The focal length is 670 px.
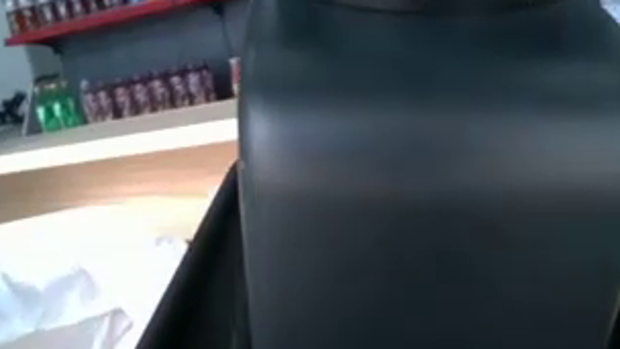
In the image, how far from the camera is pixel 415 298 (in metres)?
0.06

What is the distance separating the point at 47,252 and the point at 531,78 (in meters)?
0.59

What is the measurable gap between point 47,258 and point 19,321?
0.07m

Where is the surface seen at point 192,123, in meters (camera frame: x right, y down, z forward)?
(-0.109, -0.047, 0.624)

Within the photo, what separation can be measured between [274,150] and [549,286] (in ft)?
0.09

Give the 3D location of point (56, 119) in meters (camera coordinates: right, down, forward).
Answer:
(-1.039, -0.225, 2.760)

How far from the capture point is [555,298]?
0.199 ft

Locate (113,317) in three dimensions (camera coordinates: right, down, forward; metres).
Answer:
(-0.182, 0.133, 0.619)

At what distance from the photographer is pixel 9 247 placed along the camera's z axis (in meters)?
0.59

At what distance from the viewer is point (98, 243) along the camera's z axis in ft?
1.84

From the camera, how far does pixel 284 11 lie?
6.1cm

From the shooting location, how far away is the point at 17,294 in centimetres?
60.2

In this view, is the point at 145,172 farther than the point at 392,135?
Yes

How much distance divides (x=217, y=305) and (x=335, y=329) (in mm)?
29

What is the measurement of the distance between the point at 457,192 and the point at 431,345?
0.056ft

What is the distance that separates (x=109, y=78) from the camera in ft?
9.41

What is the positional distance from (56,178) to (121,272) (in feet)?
1.04

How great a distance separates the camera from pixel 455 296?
60mm

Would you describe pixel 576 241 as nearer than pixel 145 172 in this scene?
Yes

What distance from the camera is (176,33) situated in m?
2.70

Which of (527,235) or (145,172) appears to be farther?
(145,172)
